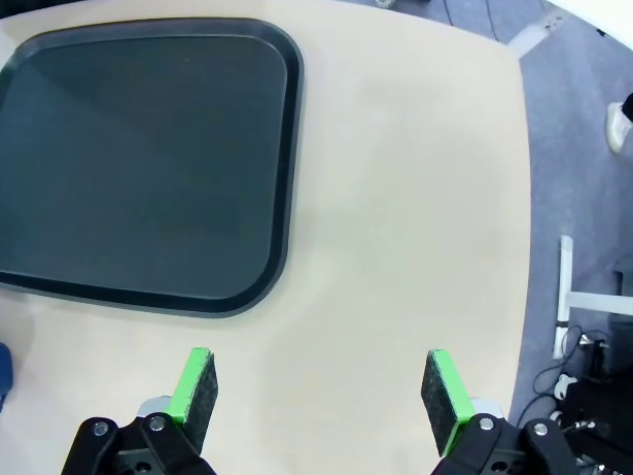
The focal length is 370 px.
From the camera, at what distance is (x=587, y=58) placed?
4.542ft

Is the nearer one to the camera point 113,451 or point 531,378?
point 113,451

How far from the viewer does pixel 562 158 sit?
130.6cm

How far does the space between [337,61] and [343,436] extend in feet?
1.13

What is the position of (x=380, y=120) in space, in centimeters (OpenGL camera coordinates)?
(5.8, 10.7, -32.5)

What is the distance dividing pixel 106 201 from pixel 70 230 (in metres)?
0.04

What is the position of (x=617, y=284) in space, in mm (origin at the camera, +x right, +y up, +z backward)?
(1378, -204, -1301)

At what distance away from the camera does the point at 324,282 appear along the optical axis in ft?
1.01

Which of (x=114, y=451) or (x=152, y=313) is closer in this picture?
(x=114, y=451)

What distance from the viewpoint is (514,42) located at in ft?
2.17

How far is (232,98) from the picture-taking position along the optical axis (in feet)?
1.01

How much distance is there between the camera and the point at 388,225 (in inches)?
12.53

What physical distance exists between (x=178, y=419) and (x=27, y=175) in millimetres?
330

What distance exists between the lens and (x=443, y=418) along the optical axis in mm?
102

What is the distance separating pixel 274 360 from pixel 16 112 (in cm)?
36.6

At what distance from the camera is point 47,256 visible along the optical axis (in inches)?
11.01

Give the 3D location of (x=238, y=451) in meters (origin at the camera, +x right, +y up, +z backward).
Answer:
(-0.071, -0.190, -0.289)

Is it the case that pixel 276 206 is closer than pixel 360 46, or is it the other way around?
pixel 276 206

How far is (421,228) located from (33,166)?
0.38 metres

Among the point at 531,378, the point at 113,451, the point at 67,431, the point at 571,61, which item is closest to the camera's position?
the point at 113,451

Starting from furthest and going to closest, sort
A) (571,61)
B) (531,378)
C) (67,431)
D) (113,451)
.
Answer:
(571,61)
(531,378)
(67,431)
(113,451)

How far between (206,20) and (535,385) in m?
1.57

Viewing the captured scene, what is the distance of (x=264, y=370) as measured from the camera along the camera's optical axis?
0.30 metres
